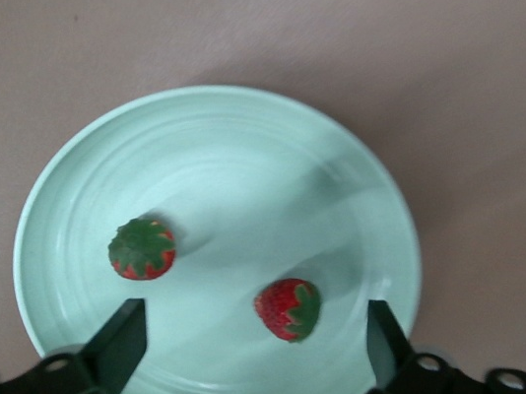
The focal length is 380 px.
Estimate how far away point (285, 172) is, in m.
0.193
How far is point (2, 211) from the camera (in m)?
0.203
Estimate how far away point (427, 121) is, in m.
0.198
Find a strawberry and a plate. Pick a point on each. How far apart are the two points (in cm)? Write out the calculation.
Strawberry: at (289, 303), depth ≈ 19.2 cm
Plate: at (269, 194), depth ≈ 19.7 cm
Offset across the image ≈ 5.6 cm
Depth offset = 19.7 - 19.2 = 0.5 cm
Distance = √(offset across the image² + depth offset²) = √(5.6² + 0.5²) = 5.6 cm
